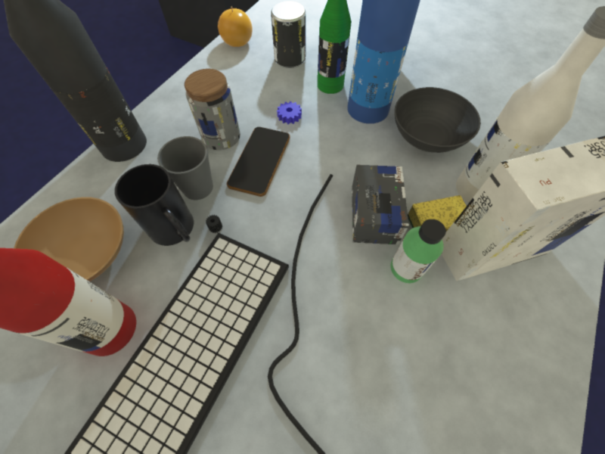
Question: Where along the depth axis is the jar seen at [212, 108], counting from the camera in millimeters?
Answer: From where the picture was taken, the jar seen at [212, 108] is about 557 mm away.

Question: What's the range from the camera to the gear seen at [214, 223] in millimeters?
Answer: Looking through the camera, the gear seen at [214, 223] is about 542 mm away.

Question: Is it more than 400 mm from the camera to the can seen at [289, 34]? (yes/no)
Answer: yes

